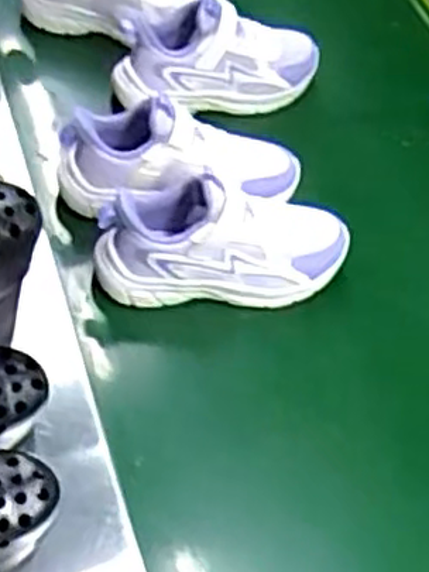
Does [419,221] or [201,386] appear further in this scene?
[419,221]

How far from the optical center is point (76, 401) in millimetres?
713

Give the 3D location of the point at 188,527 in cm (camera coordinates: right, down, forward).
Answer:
(-2.0, 18.3, 68.3)

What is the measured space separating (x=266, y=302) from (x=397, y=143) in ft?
0.892

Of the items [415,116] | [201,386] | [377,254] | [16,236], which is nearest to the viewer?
[16,236]

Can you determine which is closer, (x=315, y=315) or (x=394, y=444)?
(x=394, y=444)

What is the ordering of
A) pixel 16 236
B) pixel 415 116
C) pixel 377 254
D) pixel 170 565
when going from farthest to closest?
pixel 415 116 > pixel 377 254 > pixel 170 565 > pixel 16 236

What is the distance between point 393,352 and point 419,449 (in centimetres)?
9.3

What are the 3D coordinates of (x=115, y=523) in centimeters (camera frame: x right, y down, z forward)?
(-7.4, 17.5, 66.0)

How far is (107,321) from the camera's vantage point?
0.805 m

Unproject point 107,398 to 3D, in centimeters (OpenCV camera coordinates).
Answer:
(-9.1, 9.6, 76.1)

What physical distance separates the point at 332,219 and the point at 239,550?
316mm

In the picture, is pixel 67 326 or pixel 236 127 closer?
pixel 67 326

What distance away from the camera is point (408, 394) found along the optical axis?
74.9cm

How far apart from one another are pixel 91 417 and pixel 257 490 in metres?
0.142

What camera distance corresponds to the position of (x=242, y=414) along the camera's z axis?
0.744 m

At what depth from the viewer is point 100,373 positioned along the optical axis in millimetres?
773

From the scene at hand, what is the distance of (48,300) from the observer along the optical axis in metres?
0.753

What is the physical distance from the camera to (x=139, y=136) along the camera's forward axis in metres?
0.803

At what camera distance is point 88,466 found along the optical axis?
26.66 inches

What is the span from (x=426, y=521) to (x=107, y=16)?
2.042 ft

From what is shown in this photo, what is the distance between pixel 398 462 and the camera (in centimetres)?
71.6

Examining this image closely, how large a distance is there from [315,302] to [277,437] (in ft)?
0.480
